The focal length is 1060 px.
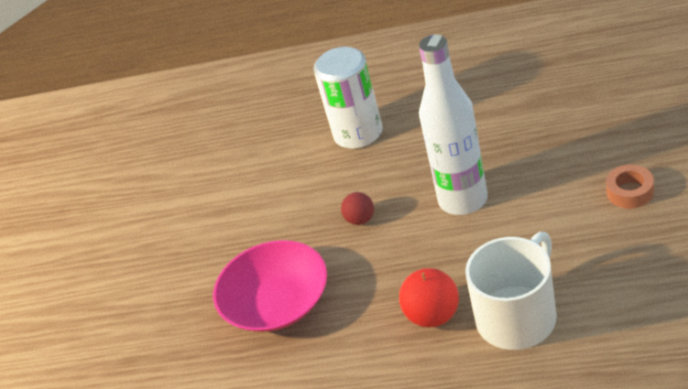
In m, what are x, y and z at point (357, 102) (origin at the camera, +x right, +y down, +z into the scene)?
(0.017, -0.116, 1.332)

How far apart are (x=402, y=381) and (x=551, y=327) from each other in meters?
0.164

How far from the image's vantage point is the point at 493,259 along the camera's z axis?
112.7 centimetres

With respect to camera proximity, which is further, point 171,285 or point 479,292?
point 171,285

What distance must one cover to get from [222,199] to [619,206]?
498 millimetres

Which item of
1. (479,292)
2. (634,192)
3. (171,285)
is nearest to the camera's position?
(479,292)

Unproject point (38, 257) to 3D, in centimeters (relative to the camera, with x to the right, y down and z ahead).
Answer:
(-39.1, 8.1, 136.7)

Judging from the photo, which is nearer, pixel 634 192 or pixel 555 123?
pixel 634 192

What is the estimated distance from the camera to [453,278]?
1.192 metres

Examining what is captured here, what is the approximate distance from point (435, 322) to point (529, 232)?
17.5cm

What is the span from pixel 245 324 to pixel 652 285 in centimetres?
44.5

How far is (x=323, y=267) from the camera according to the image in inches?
47.31

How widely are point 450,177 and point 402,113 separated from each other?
0.222 m

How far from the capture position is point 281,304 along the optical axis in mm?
1214

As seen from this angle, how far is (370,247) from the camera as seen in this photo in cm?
125.4

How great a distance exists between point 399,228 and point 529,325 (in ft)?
0.790

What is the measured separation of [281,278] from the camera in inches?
48.94

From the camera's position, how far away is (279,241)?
1.247 meters

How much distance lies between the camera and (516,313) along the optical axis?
106.4 centimetres

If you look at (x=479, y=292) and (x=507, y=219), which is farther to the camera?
(x=507, y=219)

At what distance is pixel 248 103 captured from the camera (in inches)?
59.28

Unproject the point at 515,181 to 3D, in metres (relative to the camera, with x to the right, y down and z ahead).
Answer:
(0.206, -0.015, 1.281)

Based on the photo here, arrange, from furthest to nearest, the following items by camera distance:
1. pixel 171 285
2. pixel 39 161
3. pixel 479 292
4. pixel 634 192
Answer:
pixel 39 161, pixel 171 285, pixel 634 192, pixel 479 292
